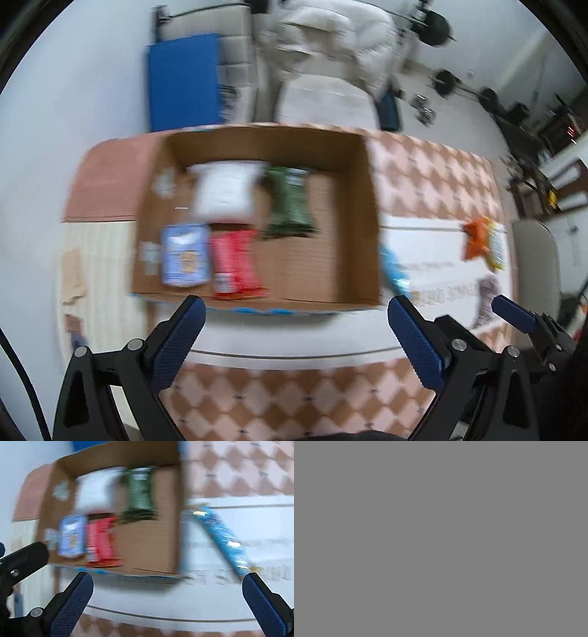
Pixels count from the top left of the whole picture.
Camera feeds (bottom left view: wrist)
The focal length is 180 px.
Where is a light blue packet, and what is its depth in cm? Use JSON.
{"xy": [222, 540], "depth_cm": 30.3}
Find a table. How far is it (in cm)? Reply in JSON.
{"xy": [256, 464], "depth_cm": 34.8}
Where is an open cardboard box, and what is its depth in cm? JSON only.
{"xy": [168, 513], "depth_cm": 35.8}
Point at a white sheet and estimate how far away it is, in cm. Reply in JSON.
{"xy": [270, 513], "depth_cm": 31.4}
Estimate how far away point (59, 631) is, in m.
0.061
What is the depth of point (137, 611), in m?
0.323
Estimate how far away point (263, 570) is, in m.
0.290
